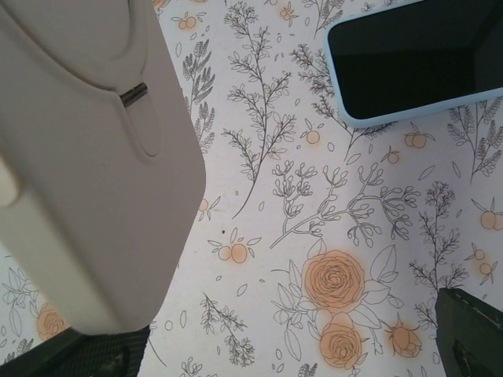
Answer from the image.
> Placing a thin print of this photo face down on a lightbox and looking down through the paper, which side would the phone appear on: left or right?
left
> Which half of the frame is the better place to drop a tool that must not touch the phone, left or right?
left
